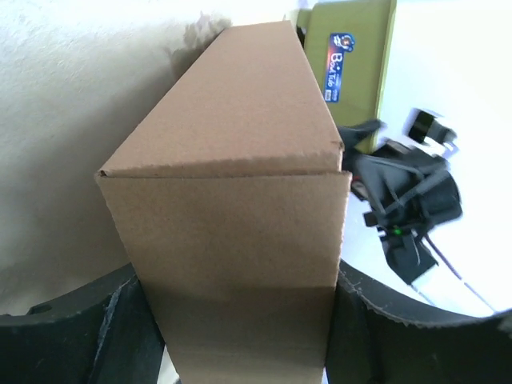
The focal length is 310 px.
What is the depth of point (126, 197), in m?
0.078
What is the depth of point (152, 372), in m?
0.109
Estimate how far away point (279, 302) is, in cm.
9.9
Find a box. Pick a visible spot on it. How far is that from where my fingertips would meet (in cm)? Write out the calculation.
Where the fingertips would meet: pixel (243, 246), depth: about 14.8 cm
Box: pixel (240, 160), depth: about 7.5 cm
Forward = object depth - fingertip depth = 7.5 - 14.8 = -7.3 cm
Right of the fingertips: about 0.3 cm
Down from the fingertips: about -3.3 cm
Straight-line distance = sqrt(forward^2 + right^2 + down^2) = sqrt((-7.3)^2 + 0.3^2 + (-3.3)^2) = 8.0 cm
